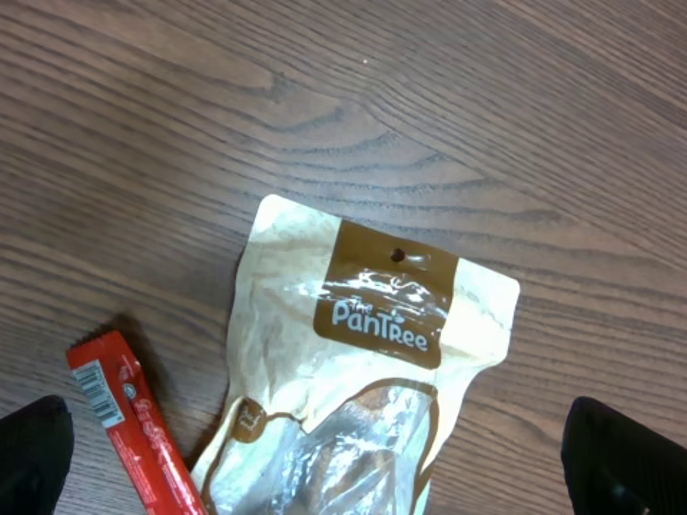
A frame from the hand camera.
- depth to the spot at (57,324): 0.218 metres
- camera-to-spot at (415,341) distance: 0.242 metres
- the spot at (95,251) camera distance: 0.219 metres
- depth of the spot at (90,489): 0.229 metres
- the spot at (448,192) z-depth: 0.266 metres
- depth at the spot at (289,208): 0.242 metres
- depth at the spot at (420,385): 0.244 metres
